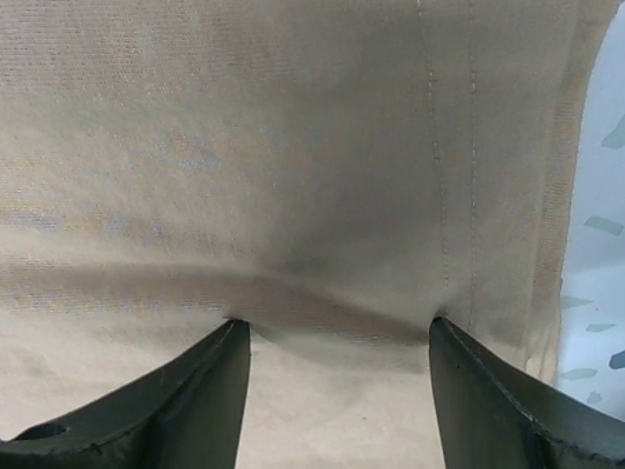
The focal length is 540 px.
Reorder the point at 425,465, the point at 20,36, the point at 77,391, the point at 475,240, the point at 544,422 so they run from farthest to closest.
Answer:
1. the point at 425,465
2. the point at 77,391
3. the point at 475,240
4. the point at 20,36
5. the point at 544,422

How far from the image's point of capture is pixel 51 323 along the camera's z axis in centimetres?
15.2

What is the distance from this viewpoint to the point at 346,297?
0.145 m

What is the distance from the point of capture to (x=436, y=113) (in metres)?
0.108

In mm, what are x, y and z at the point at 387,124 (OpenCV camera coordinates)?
(15, -22, 110)

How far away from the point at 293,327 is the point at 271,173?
0.052 m

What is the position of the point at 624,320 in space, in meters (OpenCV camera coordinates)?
(0.094, 0.026, 0.156)

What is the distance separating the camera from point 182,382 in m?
0.097

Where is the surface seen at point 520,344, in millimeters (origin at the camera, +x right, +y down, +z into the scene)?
(62, 32, 156)

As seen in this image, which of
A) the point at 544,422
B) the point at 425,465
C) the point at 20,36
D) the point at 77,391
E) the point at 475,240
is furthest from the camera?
the point at 425,465

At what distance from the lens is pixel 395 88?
105mm

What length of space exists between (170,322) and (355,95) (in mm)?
83

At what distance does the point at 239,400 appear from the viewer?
0.133 meters

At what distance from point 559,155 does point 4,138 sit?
116 mm

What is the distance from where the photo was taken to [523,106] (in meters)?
0.107

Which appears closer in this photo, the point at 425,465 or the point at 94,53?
the point at 94,53

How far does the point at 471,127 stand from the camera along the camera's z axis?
110mm

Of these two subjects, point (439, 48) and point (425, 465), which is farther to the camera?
point (425, 465)

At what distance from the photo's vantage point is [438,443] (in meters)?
0.204

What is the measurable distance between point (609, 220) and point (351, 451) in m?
0.134

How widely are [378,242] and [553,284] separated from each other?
0.168ft

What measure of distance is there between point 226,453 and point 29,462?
7.8 centimetres
